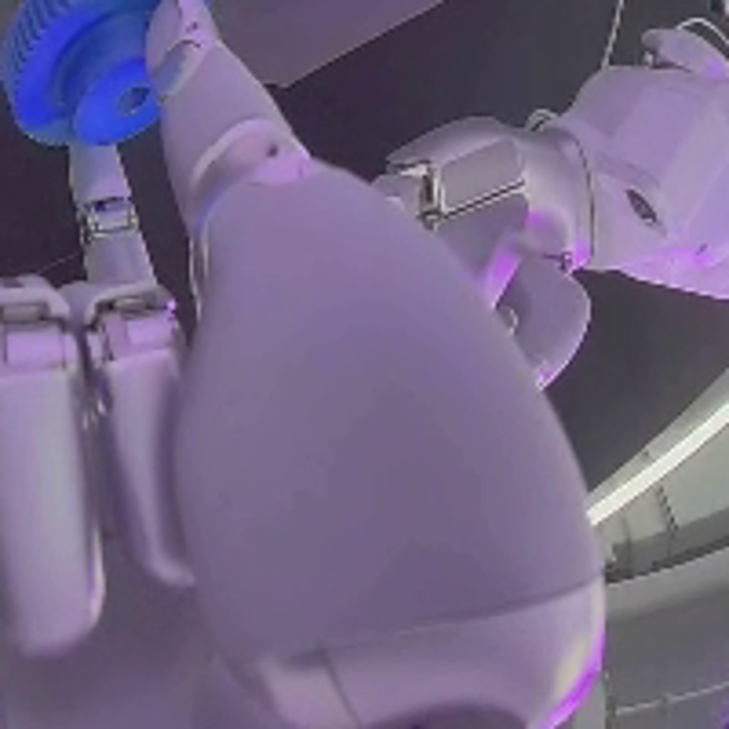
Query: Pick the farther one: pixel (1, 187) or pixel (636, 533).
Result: Pixel (636, 533).
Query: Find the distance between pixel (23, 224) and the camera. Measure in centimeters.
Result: 64.9 centimeters.
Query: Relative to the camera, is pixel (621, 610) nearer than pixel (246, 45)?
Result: No.
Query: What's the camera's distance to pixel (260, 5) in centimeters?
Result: 32.3 centimeters.
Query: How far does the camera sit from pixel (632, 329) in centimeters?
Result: 119.6 centimeters.
